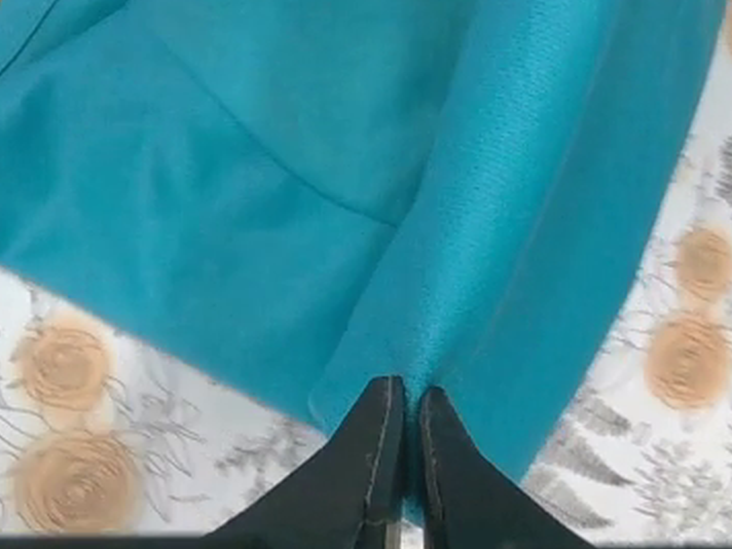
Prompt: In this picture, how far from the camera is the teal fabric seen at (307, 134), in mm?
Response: 283 millimetres from the camera.

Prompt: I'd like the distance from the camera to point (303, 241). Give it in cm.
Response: Roughly 28.2 centimetres from the viewpoint.

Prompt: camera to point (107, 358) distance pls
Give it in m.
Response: Somewhere near 0.277 metres.

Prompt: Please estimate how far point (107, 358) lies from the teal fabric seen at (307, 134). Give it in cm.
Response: My estimate is 10.2 centimetres.

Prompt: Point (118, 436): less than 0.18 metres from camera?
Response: no

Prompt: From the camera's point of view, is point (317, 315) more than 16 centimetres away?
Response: yes

